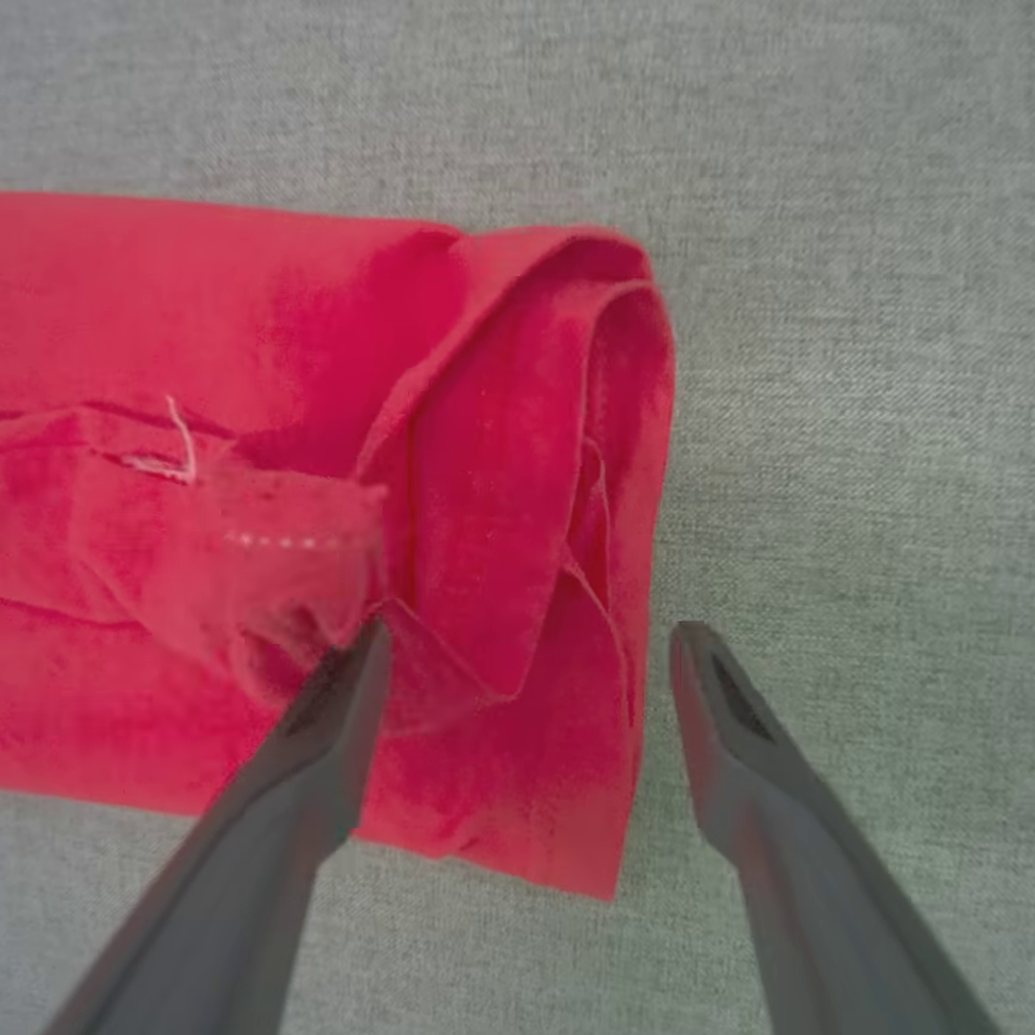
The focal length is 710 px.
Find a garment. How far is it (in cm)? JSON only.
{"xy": [51, 447], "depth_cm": 13.2}
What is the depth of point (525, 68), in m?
0.137
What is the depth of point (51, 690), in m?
0.147
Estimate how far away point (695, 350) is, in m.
0.131
